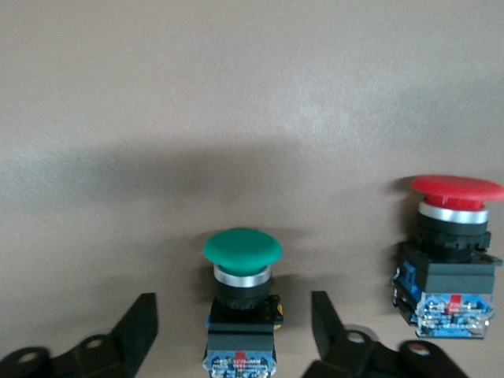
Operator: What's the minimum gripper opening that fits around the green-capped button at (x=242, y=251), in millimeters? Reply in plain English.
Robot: Side to side, the width of the green-capped button at (x=242, y=251) is about 37 mm.
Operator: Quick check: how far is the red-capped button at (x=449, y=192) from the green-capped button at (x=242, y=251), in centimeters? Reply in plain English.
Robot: Taking depth into account, the red-capped button at (x=449, y=192) and the green-capped button at (x=242, y=251) are 9.7 cm apart.
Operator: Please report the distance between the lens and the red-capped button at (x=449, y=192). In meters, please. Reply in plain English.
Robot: The depth of the red-capped button at (x=449, y=192) is 0.135 m.
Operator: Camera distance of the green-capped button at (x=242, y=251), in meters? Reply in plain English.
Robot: Seen from the camera, the green-capped button at (x=242, y=251) lies at a depth of 0.142 m.
